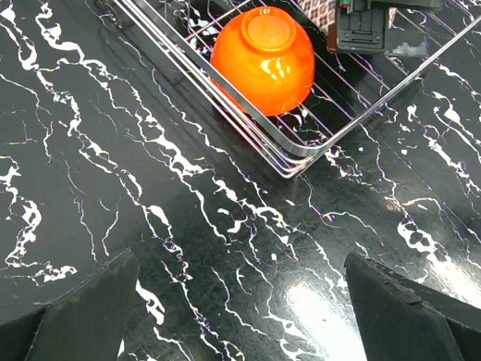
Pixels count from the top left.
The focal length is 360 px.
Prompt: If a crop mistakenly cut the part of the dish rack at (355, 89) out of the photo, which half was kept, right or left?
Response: left

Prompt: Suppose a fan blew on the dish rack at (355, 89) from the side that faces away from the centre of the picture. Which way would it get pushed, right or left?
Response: left

